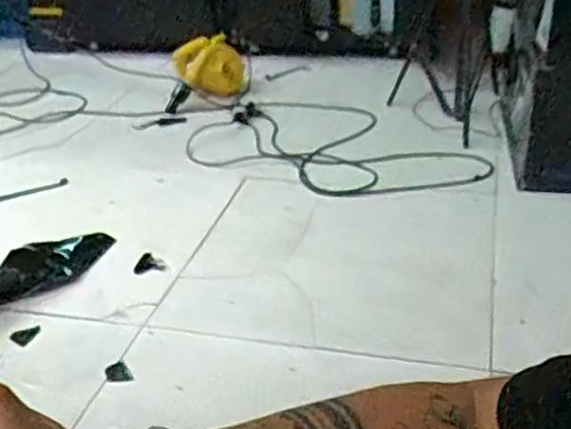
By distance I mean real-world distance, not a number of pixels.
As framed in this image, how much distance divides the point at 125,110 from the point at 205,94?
0.876ft

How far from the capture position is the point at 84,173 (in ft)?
5.977

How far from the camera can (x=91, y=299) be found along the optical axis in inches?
52.22

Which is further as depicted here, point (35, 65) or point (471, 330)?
point (35, 65)

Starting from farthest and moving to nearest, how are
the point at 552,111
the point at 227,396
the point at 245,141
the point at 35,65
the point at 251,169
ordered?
the point at 35,65 > the point at 245,141 > the point at 251,169 > the point at 552,111 > the point at 227,396

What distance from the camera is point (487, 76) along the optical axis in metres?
2.170

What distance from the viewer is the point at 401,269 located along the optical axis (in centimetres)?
141.1

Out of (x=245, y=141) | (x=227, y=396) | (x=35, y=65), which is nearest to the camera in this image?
(x=227, y=396)

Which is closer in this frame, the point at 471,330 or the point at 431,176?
the point at 471,330

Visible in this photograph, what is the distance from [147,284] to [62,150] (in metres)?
0.728

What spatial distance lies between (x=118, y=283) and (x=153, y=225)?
294 millimetres

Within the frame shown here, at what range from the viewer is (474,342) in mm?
1222

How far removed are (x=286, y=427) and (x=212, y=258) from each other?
109.9 cm

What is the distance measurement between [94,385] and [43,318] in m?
0.212

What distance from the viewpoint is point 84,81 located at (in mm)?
2374

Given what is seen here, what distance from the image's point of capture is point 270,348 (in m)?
1.189

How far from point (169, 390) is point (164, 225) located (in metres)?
0.606

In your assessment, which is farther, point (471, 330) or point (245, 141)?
point (245, 141)

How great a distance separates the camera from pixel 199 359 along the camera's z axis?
117.1 centimetres

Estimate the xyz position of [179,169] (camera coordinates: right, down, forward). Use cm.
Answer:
(-27.4, -11.6, 183.5)

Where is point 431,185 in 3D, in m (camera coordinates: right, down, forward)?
(0.343, -0.068, 1.681)

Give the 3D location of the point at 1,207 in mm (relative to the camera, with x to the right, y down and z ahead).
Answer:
(-696, -16, 1740)

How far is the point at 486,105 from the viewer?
2167 millimetres
